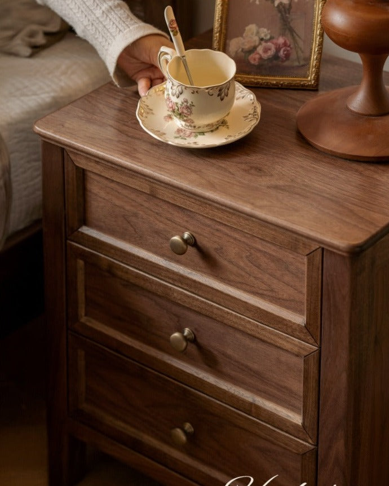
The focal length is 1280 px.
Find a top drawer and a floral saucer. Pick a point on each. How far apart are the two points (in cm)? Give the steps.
Top drawer: pixel (204, 263), depth ~ 150.1 cm
Floral saucer: pixel (186, 138), depth ~ 150.2 cm
Offset in the image plane ~ 14.9 cm
Depth offset = 150.2 - 150.1 = 0.1 cm
Straight-line distance = sqrt(offset in the image plane**2 + depth offset**2) = sqrt(14.9**2 + 0.1**2) = 14.9 cm
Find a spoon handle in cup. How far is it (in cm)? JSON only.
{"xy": [177, 39], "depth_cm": 150.2}
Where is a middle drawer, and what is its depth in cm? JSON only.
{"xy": [212, 351], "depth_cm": 154.9}
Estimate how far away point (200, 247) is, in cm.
149.4
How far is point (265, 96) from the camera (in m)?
1.609
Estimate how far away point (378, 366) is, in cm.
148.5
